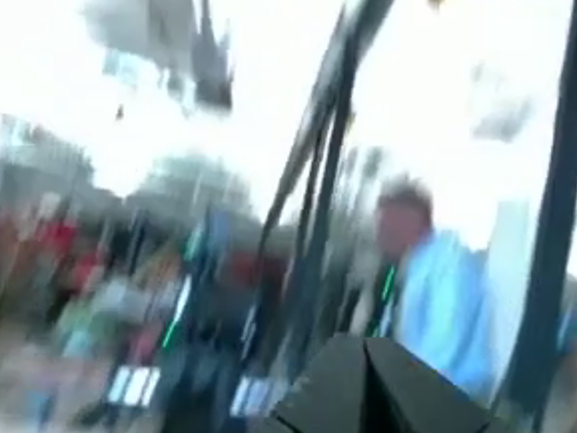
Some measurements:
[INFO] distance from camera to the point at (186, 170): 15.6 feet
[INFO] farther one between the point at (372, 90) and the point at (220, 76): The point at (220, 76)
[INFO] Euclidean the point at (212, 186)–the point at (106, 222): 2.9 feet
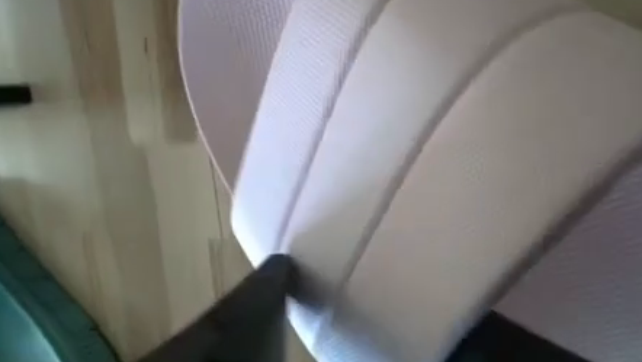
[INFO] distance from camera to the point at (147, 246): 0.7 feet
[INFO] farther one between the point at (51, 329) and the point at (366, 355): The point at (51, 329)
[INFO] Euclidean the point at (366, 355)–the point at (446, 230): 0.1 feet
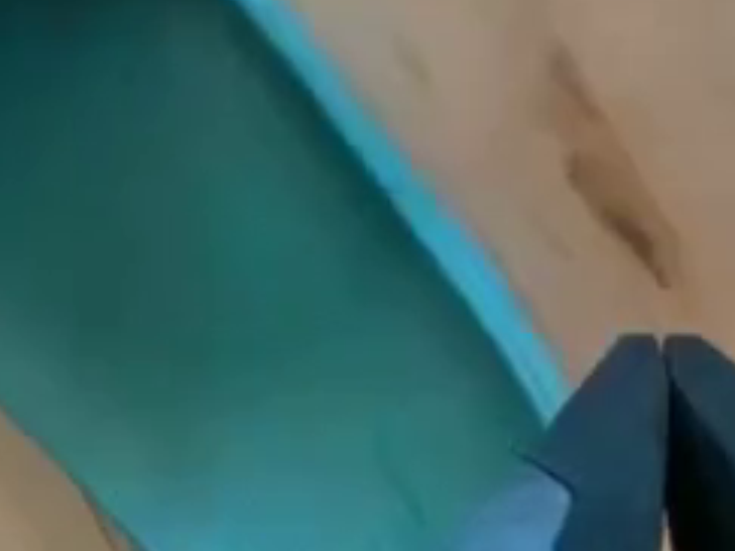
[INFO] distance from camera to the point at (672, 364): 0.3 feet
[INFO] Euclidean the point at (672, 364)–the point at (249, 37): 0.4 feet
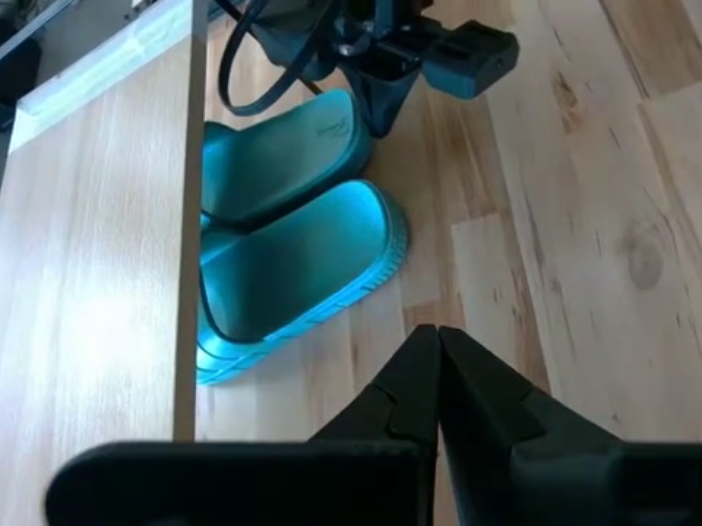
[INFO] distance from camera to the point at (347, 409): 0.2 feet
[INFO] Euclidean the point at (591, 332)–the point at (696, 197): 0.3 feet
